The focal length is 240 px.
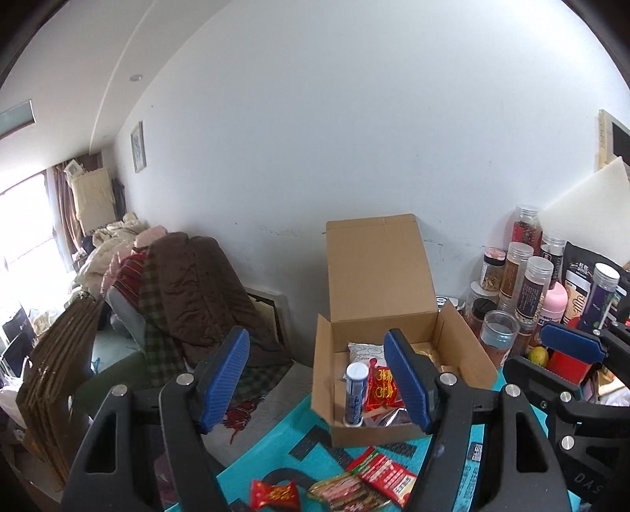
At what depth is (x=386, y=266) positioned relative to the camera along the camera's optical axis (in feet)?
1.665

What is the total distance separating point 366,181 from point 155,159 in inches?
55.16

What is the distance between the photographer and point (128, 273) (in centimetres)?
58.3

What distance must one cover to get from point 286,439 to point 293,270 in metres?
0.615

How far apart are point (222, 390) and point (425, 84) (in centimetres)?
63.1

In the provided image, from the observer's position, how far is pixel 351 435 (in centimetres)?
26.9

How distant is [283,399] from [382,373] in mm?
468

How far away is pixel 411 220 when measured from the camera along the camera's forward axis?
547 mm

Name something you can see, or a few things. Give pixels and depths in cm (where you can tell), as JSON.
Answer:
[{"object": "open cardboard box", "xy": [378, 276], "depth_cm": 50.0}, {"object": "red-and-green sachet", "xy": [384, 475]}, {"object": "small red candy wrapper", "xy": [276, 494]}, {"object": "red snack packet", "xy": [382, 388], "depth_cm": 35.7}, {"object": "white pouch", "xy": [364, 351], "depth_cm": 44.4}, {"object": "white-capped tube", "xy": [356, 394], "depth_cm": 28.2}]

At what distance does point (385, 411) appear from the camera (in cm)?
33.9

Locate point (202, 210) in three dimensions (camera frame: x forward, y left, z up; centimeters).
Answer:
(106.4, 53.9, 27.1)

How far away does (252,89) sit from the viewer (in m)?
0.642

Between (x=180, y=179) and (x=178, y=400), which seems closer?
(x=178, y=400)

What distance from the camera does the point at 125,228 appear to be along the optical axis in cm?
157.4

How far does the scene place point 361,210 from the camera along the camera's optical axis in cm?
63.1

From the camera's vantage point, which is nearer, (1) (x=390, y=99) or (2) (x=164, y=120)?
(1) (x=390, y=99)

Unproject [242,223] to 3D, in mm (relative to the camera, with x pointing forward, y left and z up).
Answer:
(930, 287, 172)
